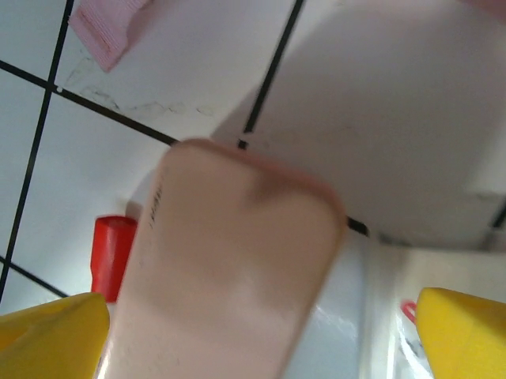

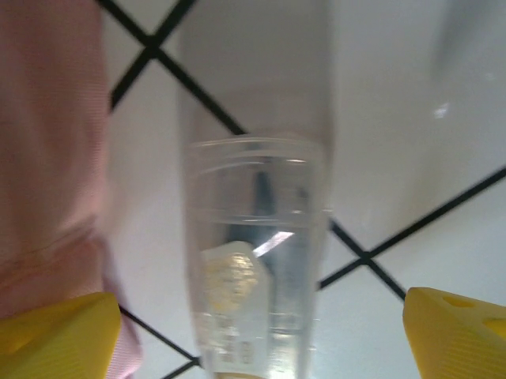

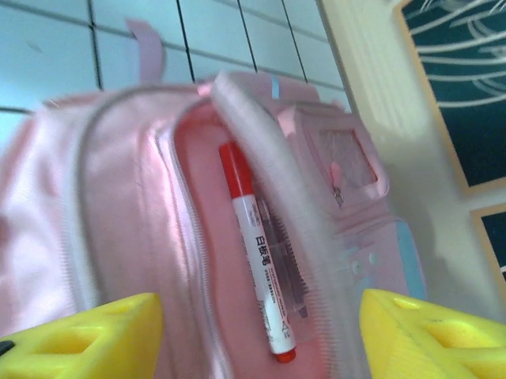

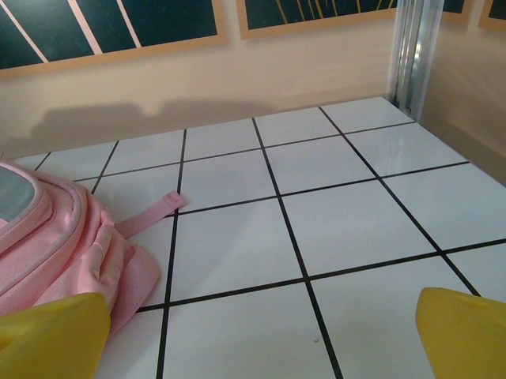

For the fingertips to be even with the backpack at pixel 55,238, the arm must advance 9.5 centimeters.
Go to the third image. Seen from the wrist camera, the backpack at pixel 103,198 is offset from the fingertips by 7.2 centimeters to the left.
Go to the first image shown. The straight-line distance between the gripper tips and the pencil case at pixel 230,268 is 1.9 centimeters.
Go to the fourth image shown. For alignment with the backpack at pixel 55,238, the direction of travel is left.
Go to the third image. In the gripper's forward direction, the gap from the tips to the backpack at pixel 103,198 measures 6.2 centimeters.
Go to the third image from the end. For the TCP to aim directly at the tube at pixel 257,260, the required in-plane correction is 0.1 centimeters to the left and 0.4 centimeters up.
